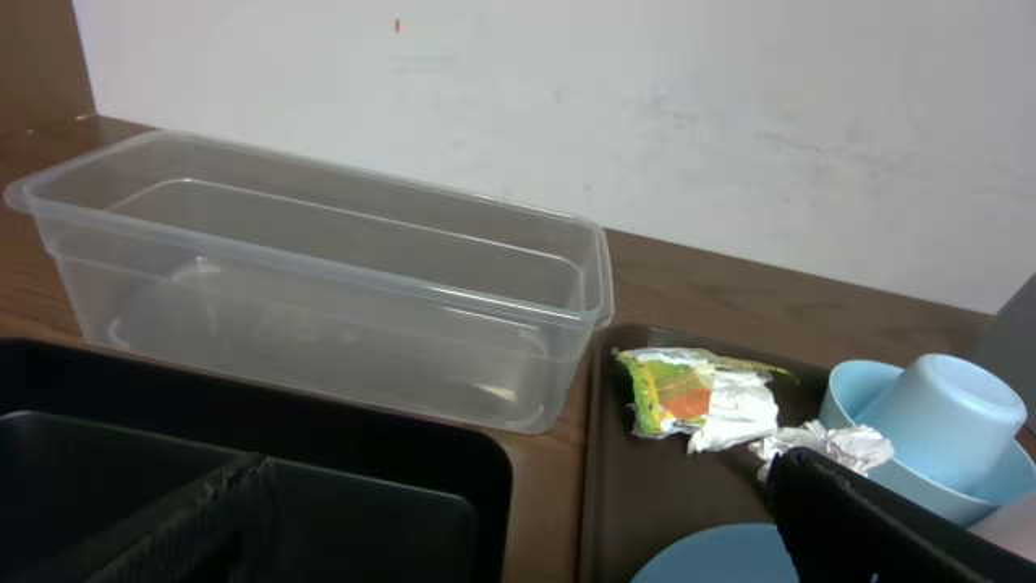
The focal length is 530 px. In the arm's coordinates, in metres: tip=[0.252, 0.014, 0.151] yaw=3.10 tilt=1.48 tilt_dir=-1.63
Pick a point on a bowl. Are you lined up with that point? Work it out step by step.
Bowl: at (861, 378)
Where the gripper would land if it went straight down: below the picture
Offset right in the picture ~ 0.270 m
Offset up in the picture ~ 0.217 m
Picture right, in the arm's axes = (cos(yaw), sin(yaw)) = (cos(3.10), sin(3.10)) = (-0.999, 0.042)
Picture up, in the arm's axes = (-sin(yaw), cos(yaw)) = (-0.042, -0.999)
Move = offset right * picture right + offset up * picture up = 0.270 * (-0.999, 0.042) + 0.217 * (-0.042, -0.999) = (-0.279, -0.205) m
Target = tip + move = (0.252, 0.014) + (-0.279, -0.205) = (-0.027, -0.191) m
Distance to move = sqrt((-0.279)**2 + (-0.205)**2) = 0.346 m
Lined up (within 0.02 m)? 0.346 >= 0.02, so no
